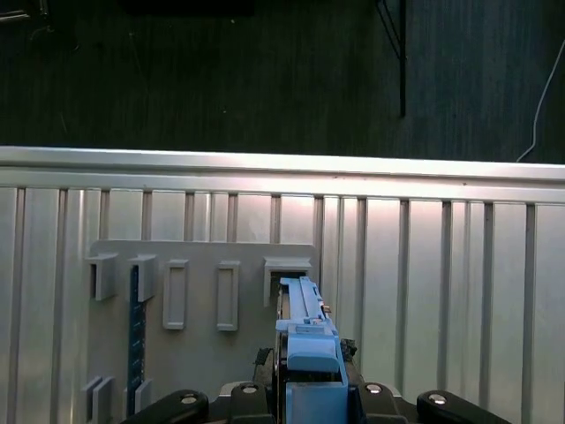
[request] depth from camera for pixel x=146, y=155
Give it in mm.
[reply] roughly 321 mm
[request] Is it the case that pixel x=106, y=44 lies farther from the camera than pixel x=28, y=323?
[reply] yes
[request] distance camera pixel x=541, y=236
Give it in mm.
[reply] roughly 322 mm
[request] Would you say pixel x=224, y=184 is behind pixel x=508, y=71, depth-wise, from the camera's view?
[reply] no
